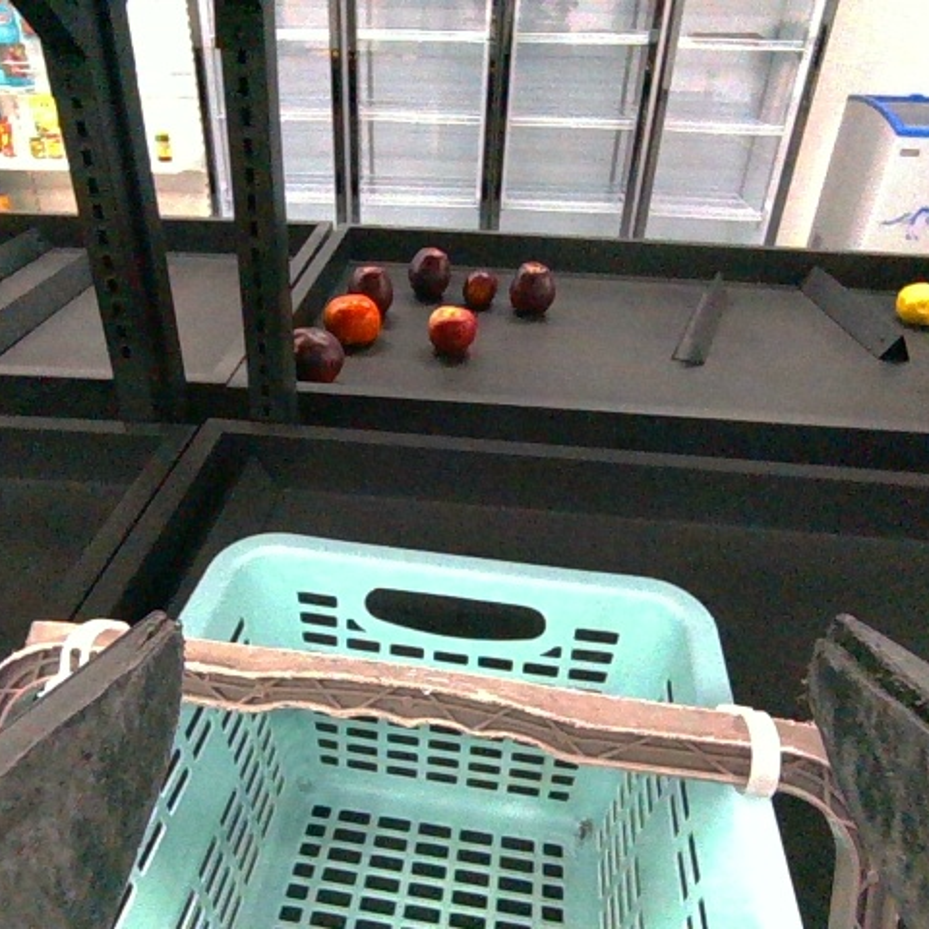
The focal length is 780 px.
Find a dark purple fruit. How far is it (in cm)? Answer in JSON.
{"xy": [430, 266], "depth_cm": 137.5}
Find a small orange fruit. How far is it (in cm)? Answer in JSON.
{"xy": [353, 318], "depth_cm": 117.5}
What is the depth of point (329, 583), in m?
0.47
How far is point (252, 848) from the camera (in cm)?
46.7
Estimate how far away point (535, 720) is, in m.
0.22
